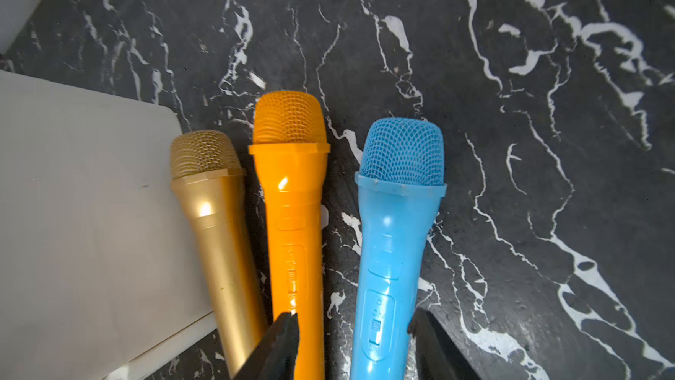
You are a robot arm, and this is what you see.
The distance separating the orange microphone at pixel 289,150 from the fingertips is 9.3 cm.
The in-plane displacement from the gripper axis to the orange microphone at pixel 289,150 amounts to 4.3 cm left and 3.6 cm up.
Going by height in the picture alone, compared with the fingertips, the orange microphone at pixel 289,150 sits higher.
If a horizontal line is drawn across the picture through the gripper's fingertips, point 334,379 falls below it.
